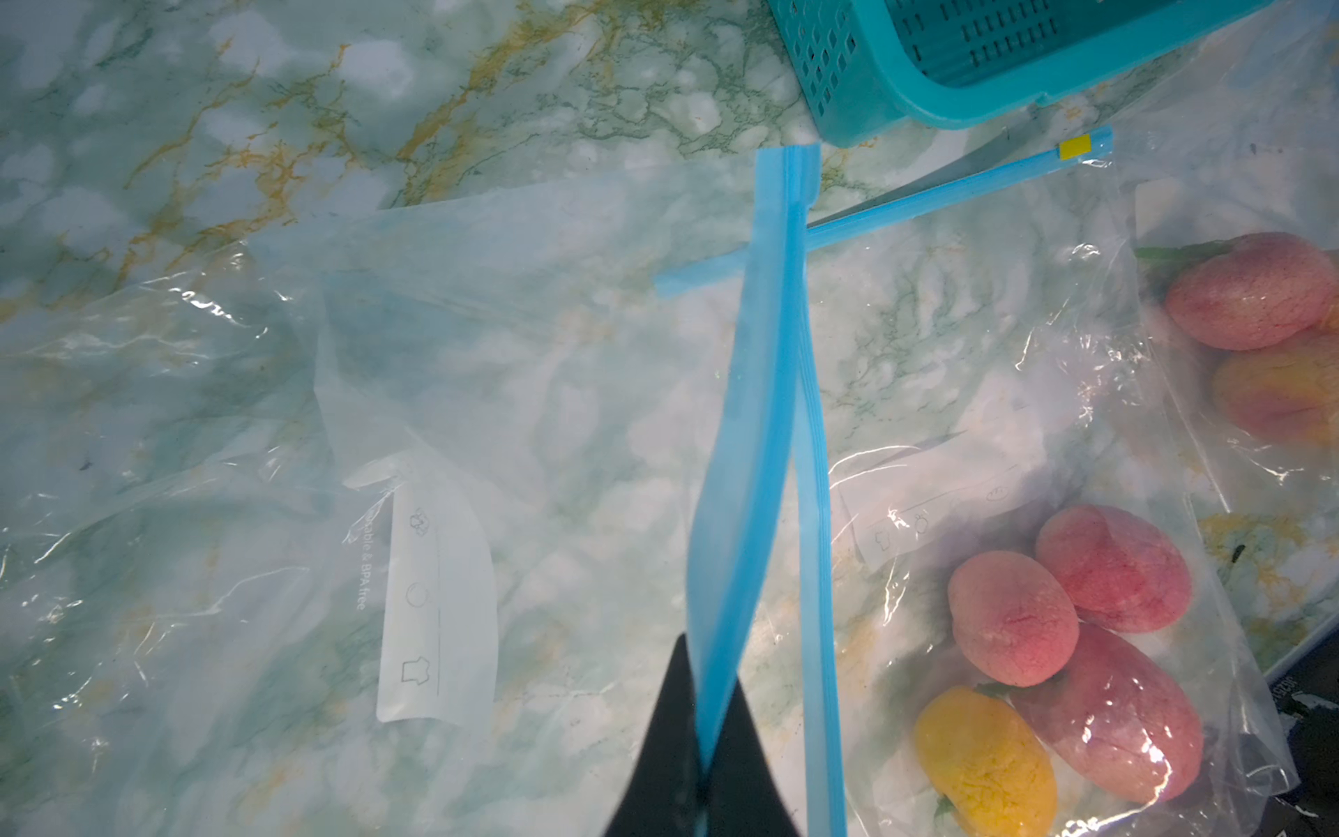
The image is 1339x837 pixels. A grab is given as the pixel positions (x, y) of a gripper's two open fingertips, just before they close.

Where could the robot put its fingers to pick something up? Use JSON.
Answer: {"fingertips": [[1053, 127], [1064, 184]]}

